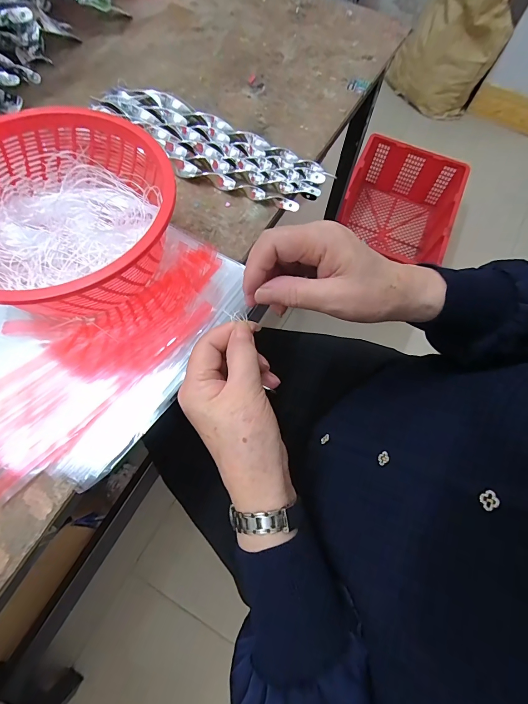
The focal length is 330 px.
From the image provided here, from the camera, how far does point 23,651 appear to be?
670mm

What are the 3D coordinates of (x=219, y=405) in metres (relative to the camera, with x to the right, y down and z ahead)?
(-0.029, 0.035, 0.218)

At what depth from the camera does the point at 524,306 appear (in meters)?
0.269

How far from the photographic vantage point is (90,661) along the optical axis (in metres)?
0.840

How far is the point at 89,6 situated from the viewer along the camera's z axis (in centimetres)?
45.3

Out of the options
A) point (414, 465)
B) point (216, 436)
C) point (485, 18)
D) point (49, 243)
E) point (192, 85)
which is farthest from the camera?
point (485, 18)

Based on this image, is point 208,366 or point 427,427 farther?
point 427,427

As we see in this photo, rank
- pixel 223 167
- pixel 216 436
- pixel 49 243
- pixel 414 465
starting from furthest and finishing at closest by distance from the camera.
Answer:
pixel 223 167
pixel 49 243
pixel 414 465
pixel 216 436

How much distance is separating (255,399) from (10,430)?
0.620 ft

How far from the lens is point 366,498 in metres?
0.254

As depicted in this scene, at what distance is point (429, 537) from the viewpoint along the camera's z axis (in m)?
0.209

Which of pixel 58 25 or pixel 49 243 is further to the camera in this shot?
pixel 58 25

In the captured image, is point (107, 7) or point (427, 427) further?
point (107, 7)

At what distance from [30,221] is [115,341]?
12.5 cm

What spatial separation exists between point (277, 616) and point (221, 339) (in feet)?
0.635

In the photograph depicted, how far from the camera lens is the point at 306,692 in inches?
7.19

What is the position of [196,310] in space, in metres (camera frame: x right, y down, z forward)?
(-0.060, -0.037, 0.297)

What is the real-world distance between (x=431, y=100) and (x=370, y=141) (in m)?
0.644

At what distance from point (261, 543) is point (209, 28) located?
655mm

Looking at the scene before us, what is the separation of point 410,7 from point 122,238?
1.999 meters

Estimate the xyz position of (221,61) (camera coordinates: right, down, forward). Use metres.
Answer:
(-0.059, -0.399, 0.455)

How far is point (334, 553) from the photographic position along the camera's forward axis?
245 mm

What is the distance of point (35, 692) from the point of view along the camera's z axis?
2.129 ft
